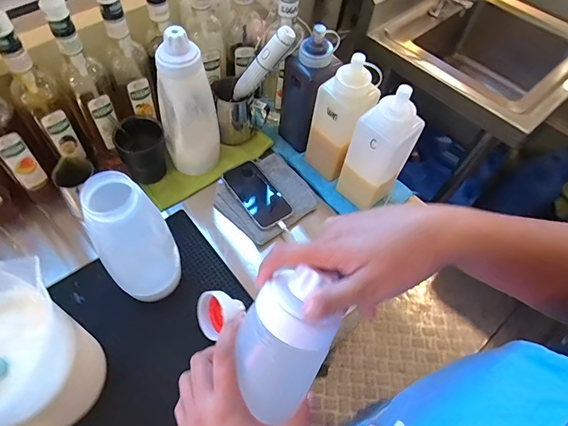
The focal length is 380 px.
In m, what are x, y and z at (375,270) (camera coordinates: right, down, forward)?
(0.062, 0.039, 0.262)

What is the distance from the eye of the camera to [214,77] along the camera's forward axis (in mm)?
732

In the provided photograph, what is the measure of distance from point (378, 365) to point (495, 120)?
89.1 cm

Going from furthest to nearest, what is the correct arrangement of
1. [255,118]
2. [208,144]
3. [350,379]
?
[350,379], [255,118], [208,144]

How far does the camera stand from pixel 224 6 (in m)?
0.77

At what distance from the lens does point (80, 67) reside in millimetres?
572

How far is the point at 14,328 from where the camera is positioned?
0.43m

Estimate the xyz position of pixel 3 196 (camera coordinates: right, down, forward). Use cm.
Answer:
(-47.7, -2.9, 61.2)

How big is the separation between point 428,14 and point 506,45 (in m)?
0.28

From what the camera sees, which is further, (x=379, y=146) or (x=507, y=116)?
(x=507, y=116)

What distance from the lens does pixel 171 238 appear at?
22.35 inches

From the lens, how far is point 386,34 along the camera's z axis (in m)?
1.03

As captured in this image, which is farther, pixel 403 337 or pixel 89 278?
pixel 403 337

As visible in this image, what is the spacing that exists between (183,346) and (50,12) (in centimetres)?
54.1

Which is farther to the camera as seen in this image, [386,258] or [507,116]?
[507,116]

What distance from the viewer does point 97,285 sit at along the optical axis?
0.61 m

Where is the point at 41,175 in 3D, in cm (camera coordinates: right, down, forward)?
(-42.2, -6.5, 62.9)

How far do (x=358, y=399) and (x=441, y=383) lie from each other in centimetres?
114.7

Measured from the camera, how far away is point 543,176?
1385 millimetres

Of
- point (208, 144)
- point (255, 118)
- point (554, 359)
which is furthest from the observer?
point (255, 118)

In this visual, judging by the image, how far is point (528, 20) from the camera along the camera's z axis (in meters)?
1.13

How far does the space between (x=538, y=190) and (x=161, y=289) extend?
1.36 metres

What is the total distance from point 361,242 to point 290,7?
0.50m
